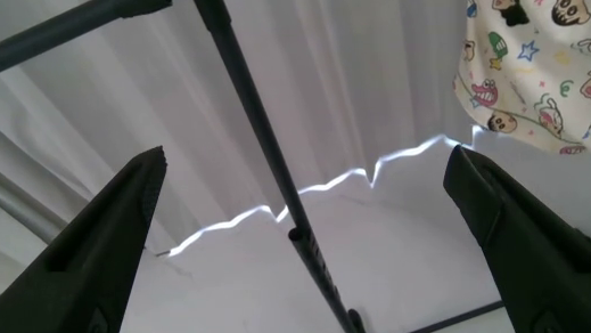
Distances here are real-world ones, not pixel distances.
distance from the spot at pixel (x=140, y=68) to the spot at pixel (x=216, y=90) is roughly 9.2 inches
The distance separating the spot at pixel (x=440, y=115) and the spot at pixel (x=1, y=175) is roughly 62.1 inches.
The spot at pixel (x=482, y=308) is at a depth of 43.4 inches.
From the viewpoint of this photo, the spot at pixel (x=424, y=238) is 51.5 inches away.
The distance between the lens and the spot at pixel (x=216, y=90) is 46.1 inches.
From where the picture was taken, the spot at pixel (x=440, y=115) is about 59.5 inches away.
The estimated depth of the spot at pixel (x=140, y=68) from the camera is 41.5 inches.
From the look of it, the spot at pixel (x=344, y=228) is 56.0 inches from the camera.
